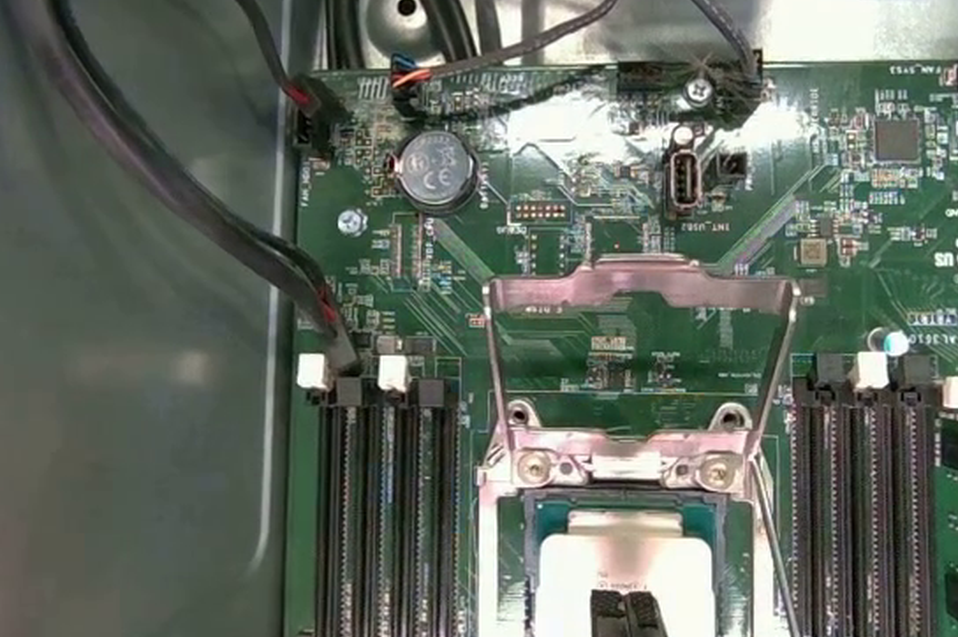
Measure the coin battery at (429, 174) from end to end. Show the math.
Real span ≈ 2.1 cm
Edge pixels: (400, 189), (474, 152)
Span in the image = √((474 − 400)² + (189 − 152)²) = 83 px
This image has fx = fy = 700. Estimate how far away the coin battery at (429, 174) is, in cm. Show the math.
Depth = focal length × real span / span in the image = 700 × 2.1 / 83 = 17.7 cm
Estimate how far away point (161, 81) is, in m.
0.149
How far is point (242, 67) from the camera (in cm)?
17.8
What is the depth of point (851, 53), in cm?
19.8
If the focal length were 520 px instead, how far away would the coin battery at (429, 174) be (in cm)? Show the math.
Depth = focal length × real span / span in the image = 520 × 2.1 / 83 = 13.2 cm
